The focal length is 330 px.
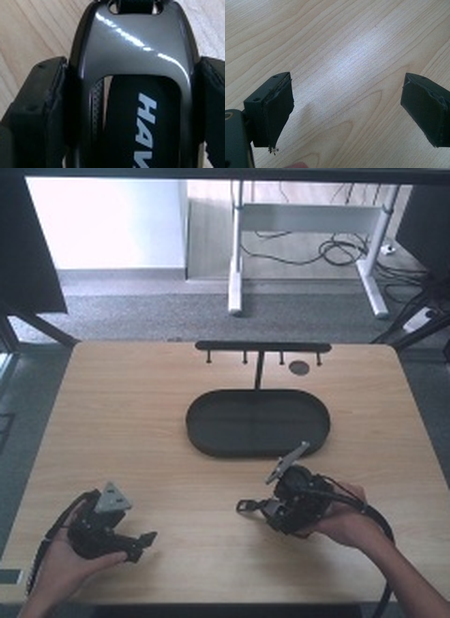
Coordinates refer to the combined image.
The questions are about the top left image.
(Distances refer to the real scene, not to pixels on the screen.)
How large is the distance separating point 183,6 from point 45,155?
0.103m

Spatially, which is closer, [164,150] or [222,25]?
[164,150]

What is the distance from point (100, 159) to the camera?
0.278 feet

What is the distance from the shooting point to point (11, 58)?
149 mm

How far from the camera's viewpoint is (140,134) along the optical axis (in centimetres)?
8.4

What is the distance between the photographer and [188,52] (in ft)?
0.284

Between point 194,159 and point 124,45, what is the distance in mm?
34

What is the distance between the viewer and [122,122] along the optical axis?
0.084 meters

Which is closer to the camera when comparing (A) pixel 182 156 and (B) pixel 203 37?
(A) pixel 182 156

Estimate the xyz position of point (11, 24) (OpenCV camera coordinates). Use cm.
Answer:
(-4.7, -2.8, 14.9)

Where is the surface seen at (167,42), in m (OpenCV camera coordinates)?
(0.015, -0.011, 0.086)

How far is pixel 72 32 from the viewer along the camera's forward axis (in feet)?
0.486

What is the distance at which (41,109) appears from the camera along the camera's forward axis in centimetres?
6.9

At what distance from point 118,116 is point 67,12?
7.9 centimetres

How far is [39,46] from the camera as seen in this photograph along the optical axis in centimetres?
14.9
